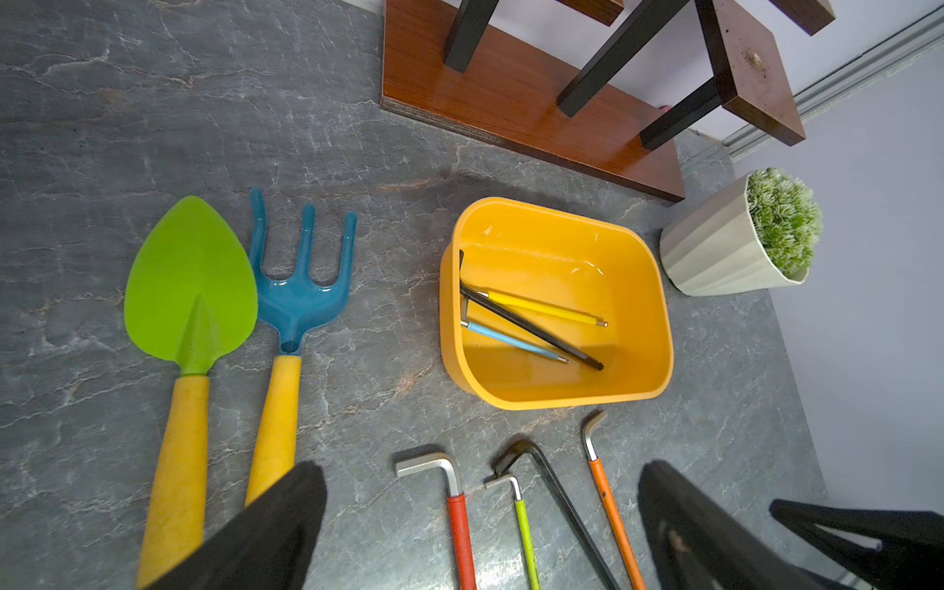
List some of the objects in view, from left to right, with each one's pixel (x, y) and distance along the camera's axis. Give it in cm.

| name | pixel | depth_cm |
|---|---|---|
| green garden trowel | [191, 301] | 22.1 |
| blue garden fork | [295, 305] | 24.7 |
| orange hex key | [598, 471] | 32.9 |
| yellow plastic bin | [605, 271] | 38.8 |
| white potted plant | [762, 230] | 36.6 |

